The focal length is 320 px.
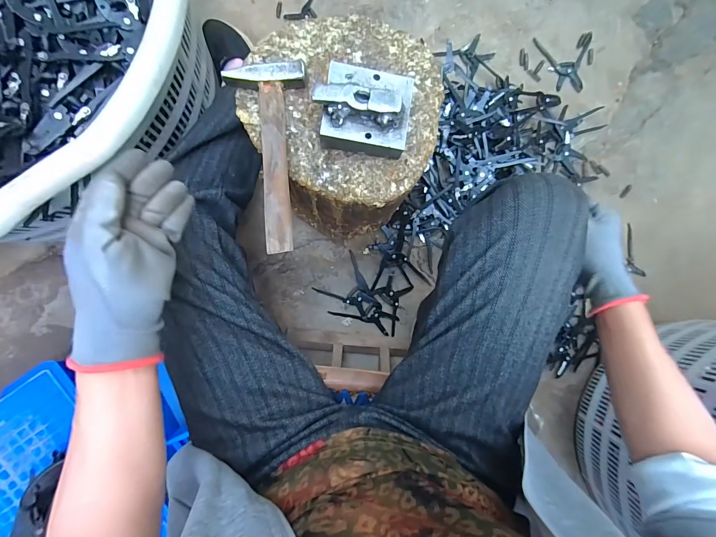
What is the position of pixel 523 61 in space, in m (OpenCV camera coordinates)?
(0.374, -0.467, 0.725)

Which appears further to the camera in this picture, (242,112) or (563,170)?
(563,170)

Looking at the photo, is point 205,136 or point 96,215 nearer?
point 96,215

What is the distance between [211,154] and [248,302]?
0.761 ft

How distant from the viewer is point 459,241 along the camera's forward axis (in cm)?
35.0

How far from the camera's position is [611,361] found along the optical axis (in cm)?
35.2

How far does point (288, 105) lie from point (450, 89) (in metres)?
0.394

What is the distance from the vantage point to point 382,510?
228 millimetres

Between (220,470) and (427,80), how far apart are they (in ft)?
1.551

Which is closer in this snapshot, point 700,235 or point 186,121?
point 186,121

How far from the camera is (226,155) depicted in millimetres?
492

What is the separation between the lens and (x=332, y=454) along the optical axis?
32.3 centimetres

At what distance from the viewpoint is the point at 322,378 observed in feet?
1.491

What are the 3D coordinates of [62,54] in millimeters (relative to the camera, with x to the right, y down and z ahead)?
(-334, -241, 362)

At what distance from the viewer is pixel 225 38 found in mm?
632

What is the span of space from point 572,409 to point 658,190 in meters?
0.534

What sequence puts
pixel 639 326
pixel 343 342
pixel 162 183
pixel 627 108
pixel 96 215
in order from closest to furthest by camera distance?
pixel 96 215 < pixel 162 183 < pixel 639 326 < pixel 343 342 < pixel 627 108

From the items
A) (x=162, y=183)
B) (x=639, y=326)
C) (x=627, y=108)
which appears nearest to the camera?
(x=162, y=183)

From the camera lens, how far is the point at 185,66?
0.452 meters

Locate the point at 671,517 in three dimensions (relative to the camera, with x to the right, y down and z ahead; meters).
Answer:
(0.255, 0.203, 0.261)

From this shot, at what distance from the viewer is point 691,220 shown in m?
0.712

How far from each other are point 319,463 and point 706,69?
117.3 cm

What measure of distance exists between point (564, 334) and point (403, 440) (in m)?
0.545
